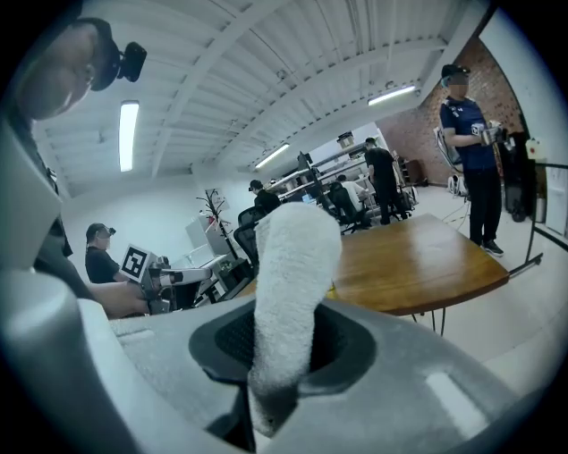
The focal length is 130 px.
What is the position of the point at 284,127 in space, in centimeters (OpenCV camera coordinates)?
(1.3, -244.5, 287.6)

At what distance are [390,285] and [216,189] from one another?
3571 mm

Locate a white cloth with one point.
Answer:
[290, 291]

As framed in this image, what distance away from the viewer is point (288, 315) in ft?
0.255

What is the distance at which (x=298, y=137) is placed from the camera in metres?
3.377

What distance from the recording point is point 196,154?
2.479 metres

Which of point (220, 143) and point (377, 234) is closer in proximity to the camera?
point (377, 234)

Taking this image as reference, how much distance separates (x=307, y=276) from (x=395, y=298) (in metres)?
0.365

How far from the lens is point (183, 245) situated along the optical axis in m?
2.254

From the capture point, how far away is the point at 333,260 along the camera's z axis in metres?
0.083

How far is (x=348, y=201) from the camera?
225.4 cm

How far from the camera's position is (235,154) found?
3.200m

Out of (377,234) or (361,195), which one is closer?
(377,234)

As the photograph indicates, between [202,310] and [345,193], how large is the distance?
2551 millimetres

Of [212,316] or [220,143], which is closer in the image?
[212,316]

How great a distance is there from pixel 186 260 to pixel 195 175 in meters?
2.099

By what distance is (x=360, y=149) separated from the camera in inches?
112.99

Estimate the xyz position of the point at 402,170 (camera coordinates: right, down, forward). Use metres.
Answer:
(4.658, -2.243, 4.035)
